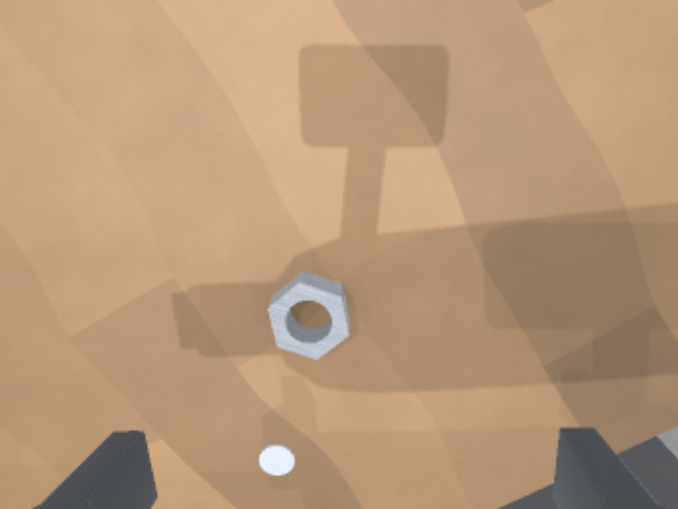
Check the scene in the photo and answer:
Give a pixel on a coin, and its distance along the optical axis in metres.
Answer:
(276, 458), 0.255 metres

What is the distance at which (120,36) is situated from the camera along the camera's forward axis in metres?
0.208

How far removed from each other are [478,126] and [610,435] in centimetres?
17.1

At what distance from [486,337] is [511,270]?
0.034m

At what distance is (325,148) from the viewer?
0.216 metres

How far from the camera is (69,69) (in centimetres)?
21.2

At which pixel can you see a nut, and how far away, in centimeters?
(305,335), 22.9 centimeters

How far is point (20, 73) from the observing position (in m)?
0.213

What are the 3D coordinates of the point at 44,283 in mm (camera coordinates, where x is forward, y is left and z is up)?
(236, 133, -15)

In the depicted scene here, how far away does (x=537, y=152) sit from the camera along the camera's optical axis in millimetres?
213

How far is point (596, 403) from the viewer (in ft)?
0.798

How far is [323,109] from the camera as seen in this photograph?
212 mm

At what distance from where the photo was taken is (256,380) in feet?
0.806

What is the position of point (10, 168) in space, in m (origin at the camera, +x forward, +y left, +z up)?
(0.223, 0.136, 0.034)
